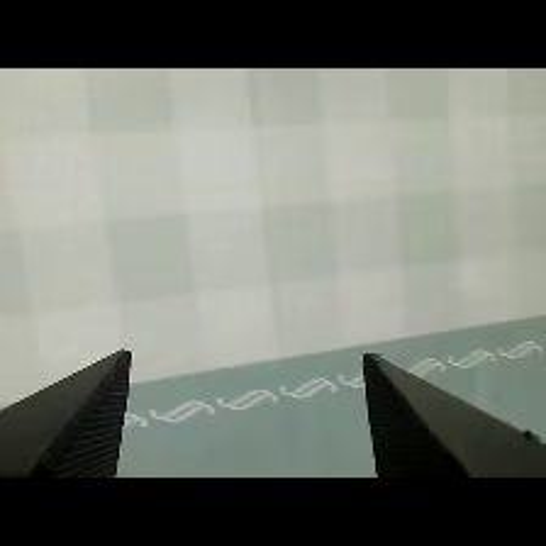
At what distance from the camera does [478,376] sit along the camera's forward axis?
1.151 feet

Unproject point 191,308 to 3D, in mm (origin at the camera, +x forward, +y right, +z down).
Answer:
(296, -32, 13)

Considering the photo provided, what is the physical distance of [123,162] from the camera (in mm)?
280

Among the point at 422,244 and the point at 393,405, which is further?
the point at 422,244

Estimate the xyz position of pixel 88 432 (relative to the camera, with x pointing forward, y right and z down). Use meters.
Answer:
(0.096, -0.027, 0.025)

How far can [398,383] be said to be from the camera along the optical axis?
0.10 m

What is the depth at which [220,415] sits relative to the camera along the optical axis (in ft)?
1.00

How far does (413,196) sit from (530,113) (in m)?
0.09

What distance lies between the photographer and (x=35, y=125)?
0.876ft

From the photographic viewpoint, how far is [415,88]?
323 millimetres

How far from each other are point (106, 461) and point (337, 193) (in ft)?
0.77

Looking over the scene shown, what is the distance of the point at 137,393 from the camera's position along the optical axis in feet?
0.95

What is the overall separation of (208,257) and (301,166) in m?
0.07

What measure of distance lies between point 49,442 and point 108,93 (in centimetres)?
22.7

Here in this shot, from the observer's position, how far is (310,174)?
310 mm

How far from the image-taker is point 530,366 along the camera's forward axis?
0.36 m

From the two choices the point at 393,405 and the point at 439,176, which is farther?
the point at 439,176

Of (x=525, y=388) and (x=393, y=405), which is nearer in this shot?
(x=393, y=405)

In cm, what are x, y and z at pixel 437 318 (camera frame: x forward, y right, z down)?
(34.0, 10.6, 2.1)

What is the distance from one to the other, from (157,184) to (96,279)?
0.179ft

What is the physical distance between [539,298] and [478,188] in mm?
81
